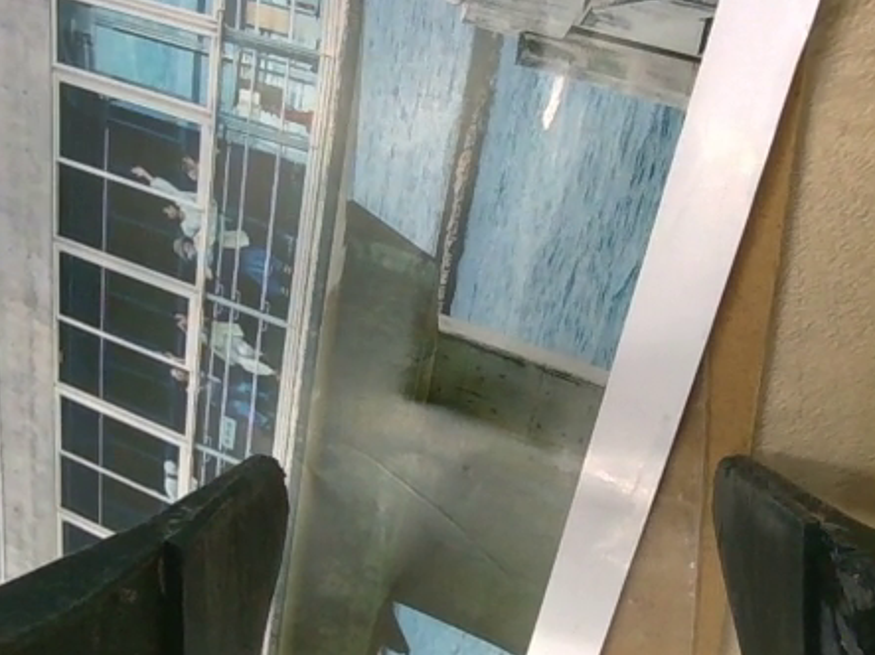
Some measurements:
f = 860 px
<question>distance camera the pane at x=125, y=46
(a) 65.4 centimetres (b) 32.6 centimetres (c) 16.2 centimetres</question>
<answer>(c) 16.2 centimetres</answer>
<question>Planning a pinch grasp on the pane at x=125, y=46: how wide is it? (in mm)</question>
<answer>12 millimetres</answer>
